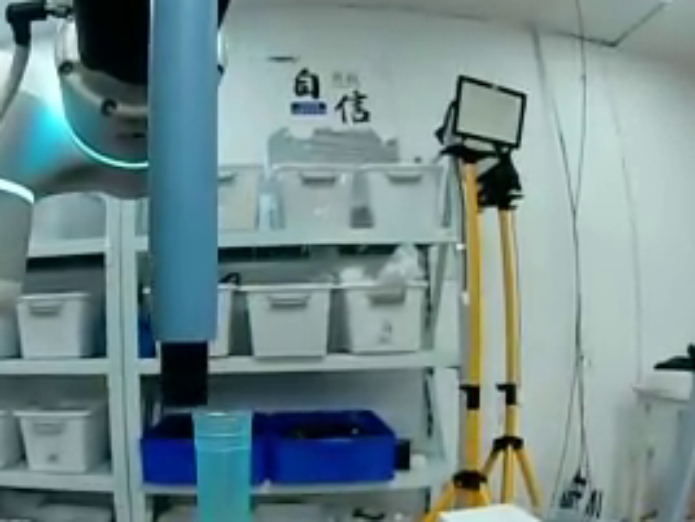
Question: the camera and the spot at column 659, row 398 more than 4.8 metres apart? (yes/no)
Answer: No

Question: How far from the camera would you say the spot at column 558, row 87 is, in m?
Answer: I'd say 2.733 metres.

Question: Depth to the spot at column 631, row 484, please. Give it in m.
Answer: 2.448 metres from the camera.

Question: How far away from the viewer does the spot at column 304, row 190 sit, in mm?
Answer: Maybe 1891 millimetres.

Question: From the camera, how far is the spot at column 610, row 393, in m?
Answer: 2.530 metres, roughly.

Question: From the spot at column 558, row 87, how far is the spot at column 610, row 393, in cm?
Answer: Roughly 159.4 centimetres.

